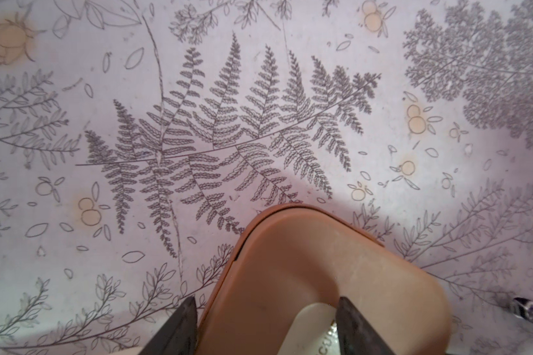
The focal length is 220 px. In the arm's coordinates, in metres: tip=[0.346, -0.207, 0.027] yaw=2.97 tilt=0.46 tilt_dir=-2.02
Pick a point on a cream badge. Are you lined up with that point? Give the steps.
Cream badge: pixel (313, 321)
Going straight down, the gripper lands at: (266, 285)
Error right in the picture ≈ 0.015 m
Error up in the picture ≈ 0.000 m
Picture right, in the arm's axes = (cos(yaw), sin(yaw)) = (cos(2.97), sin(2.97)) = (-0.985, 0.171)
Picture up, in the arm's axes = (-sin(yaw), cos(yaw)) = (-0.171, -0.985)
Move = error right × picture right + error up × picture up = 0.015 × (-0.985, 0.171) + 0.000 × (-0.171, -0.985) = (-0.015, 0.003) m
Goal = tip + move = (0.346, -0.207) + (-0.015, 0.003) = (0.331, -0.204) m
Length of the move = √((-0.015)² + 0.003²) = 0.015 m
Lined up (within 0.02 m)? 0.015 < 0.02, so yes
